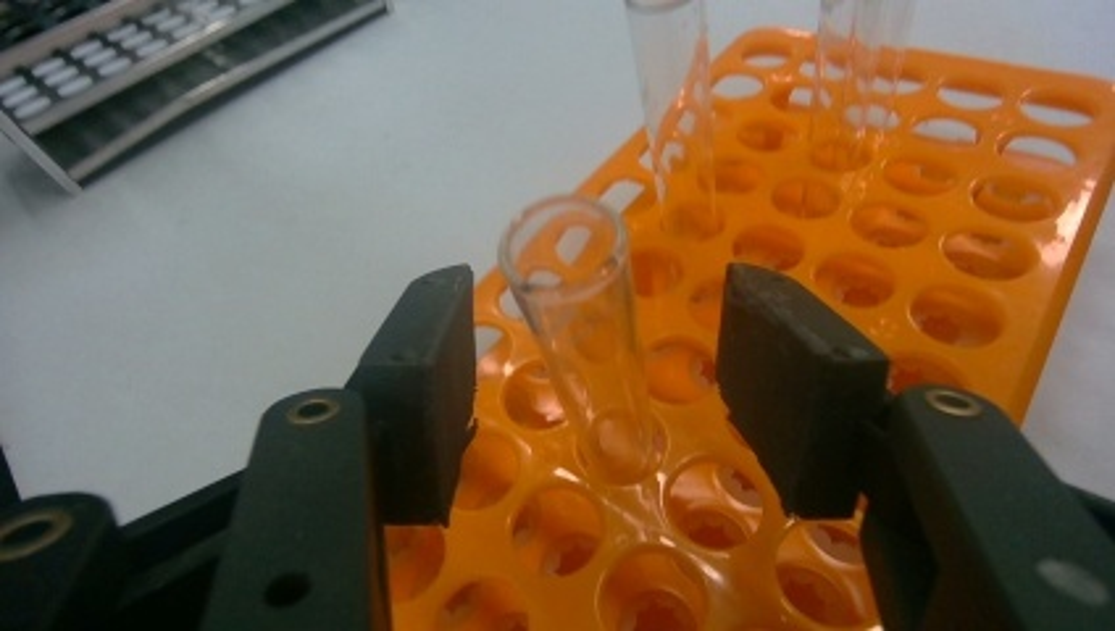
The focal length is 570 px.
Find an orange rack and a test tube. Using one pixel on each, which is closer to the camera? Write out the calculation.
Orange rack: at (934, 240), depth ≈ 14.0 cm
Test tube: at (666, 27), depth ≈ 10.8 cm
Comparison: 10.8 < 14.0
Closer to the camera: test tube
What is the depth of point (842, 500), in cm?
7.5
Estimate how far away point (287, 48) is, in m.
0.378
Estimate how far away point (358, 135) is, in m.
0.317
